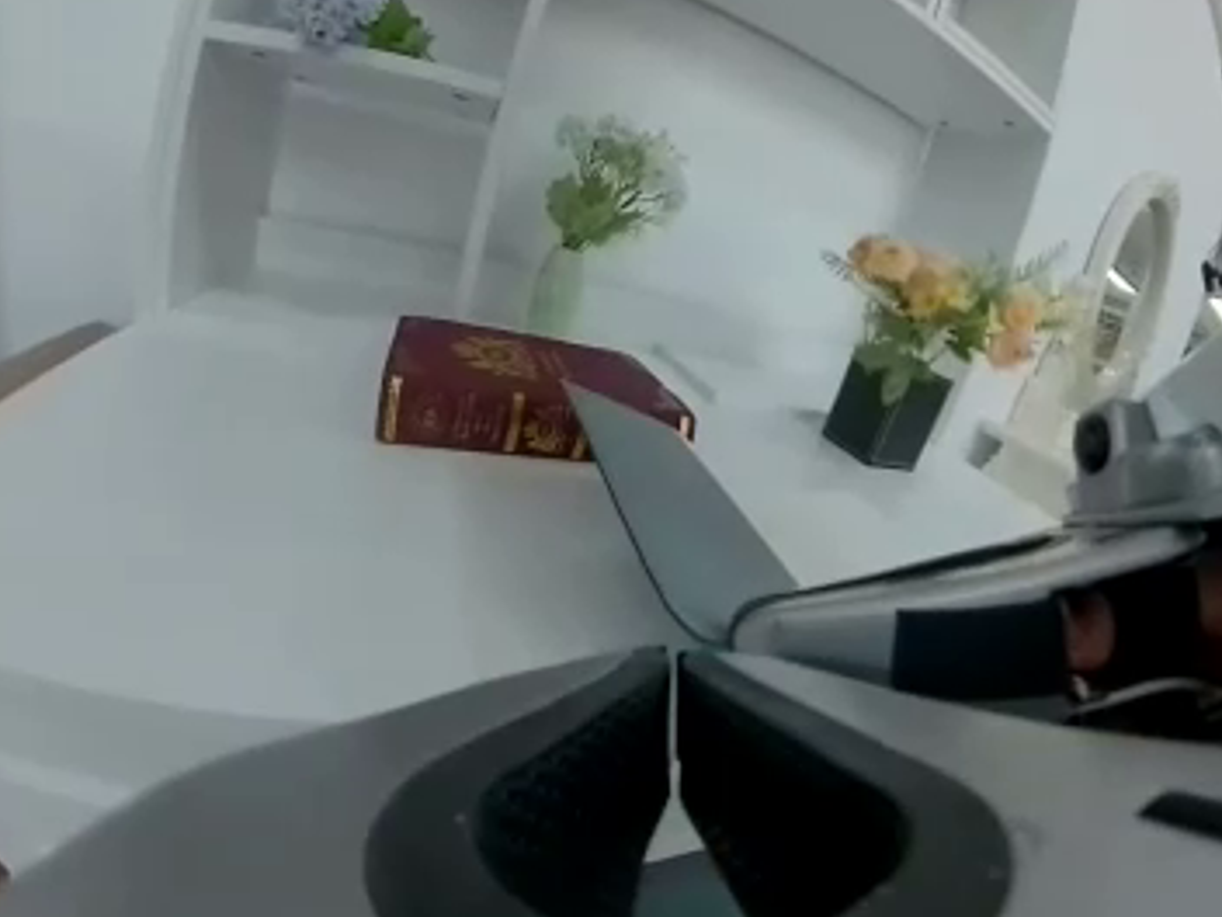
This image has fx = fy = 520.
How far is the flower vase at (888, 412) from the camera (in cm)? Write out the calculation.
Physical span ~ 11.3 cm
Opposite edges: (842, 392), (931, 431)
Span in pixels = sqrt((931 - 842)**2 + (431 - 392)**2) = 97 px
Depth = focal length * physical span / span in pixels = 520 * 11.3 / 97 = 60.6 cm
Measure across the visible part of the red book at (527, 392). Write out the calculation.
Physical span ~ 21.3 cm
Opposite edges: (384, 378), (685, 408)
Span in pixels = sqrt((685 - 384)**2 + (408 - 378)**2) = 302 px
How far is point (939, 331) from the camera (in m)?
0.448
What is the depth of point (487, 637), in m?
0.197
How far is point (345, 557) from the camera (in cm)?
20.9
